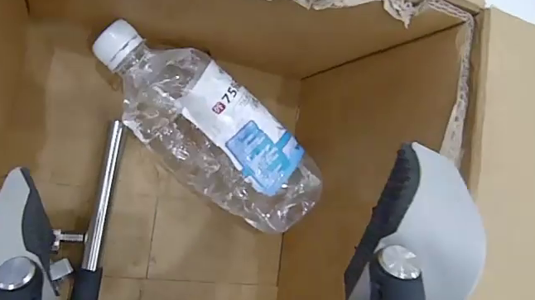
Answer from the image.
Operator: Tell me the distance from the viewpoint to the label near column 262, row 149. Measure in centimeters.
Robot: Estimated at 25.8 centimeters.
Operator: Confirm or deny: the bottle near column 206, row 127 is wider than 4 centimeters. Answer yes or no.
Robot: Yes
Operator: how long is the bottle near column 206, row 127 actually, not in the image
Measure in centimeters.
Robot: It measures roughly 17.6 centimeters.
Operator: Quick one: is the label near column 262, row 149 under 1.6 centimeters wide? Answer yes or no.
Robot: No
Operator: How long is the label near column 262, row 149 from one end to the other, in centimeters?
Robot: I'd put the label near column 262, row 149 at 8.6 centimeters.
